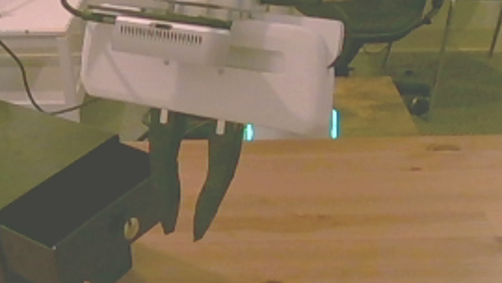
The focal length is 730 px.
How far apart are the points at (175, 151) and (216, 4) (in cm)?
12.5
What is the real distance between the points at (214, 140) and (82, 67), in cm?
12.3
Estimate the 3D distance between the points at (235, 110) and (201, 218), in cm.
9.0
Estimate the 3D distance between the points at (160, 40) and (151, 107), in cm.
5.2
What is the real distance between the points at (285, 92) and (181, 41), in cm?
9.0
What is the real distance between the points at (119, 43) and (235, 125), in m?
0.113
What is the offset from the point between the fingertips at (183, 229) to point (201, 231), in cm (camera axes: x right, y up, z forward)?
1.4, -0.1, -2.0
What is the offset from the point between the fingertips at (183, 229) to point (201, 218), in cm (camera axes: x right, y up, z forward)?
1.4, 1.0, -2.2
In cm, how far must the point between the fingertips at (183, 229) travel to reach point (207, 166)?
6.2
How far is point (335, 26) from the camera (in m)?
0.496
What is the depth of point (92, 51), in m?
0.568
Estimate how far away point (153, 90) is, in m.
0.552
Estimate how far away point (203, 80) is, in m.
0.532
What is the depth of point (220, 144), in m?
0.542
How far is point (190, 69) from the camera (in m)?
0.535
